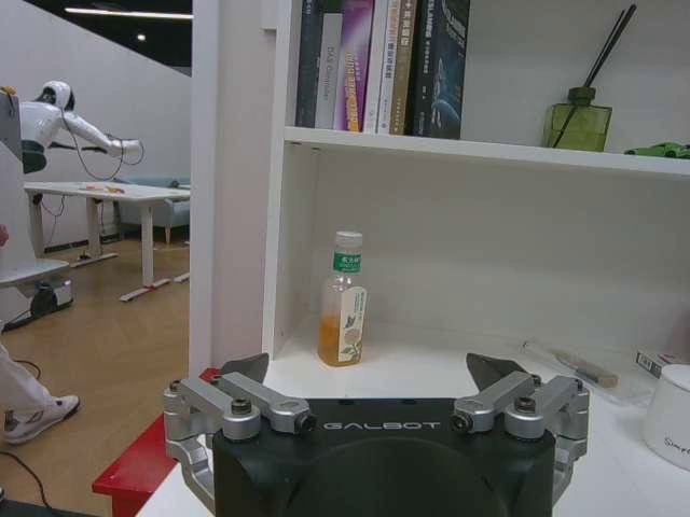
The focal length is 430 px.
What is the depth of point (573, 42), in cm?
71.4
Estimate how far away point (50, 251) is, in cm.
411.7
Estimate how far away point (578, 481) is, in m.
0.421
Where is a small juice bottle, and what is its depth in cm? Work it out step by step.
Position in the image: (343, 296)
Opposite edges: (339, 365), (348, 231)
Apparent size = sqrt((348 - 339)**2 + (365 - 231)**2) = 134 px
Physical size ~ 20.2 cm
Distance from the camera = focal length * physical size / apparent size = 430 * 20.2 / 134 = 64.8 cm
